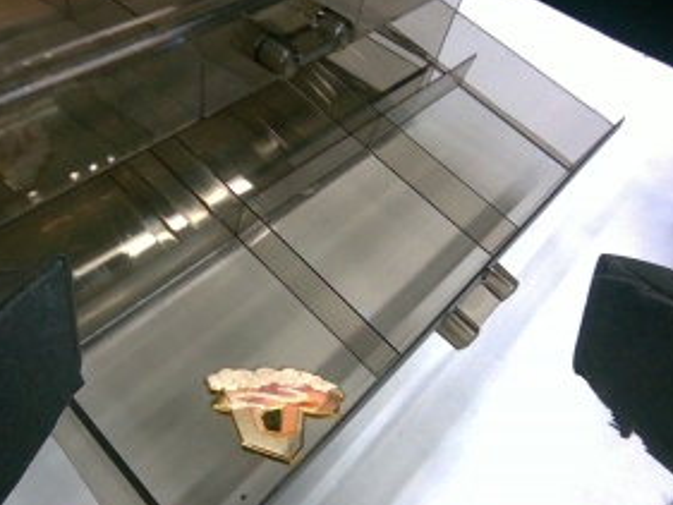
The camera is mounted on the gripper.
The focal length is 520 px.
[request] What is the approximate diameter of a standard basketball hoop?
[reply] A standard basketball hoop is approximately 46 centimetres (18 inches) in diameter.
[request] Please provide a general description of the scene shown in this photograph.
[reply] A smoky, translucent plastic container with dividing strips and small protruding handles extends diagonally over a bright white surface. A small, gold-edged ornament in cream, pink and orange tones lies near the lower part of the container. Dark gripper fingers are visible at the left and right edges of the view.
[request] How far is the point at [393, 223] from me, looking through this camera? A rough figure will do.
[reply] 24 cm.
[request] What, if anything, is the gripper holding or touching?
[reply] It does not appear to hold anything.
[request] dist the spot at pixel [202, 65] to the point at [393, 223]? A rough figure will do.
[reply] 13 cm.
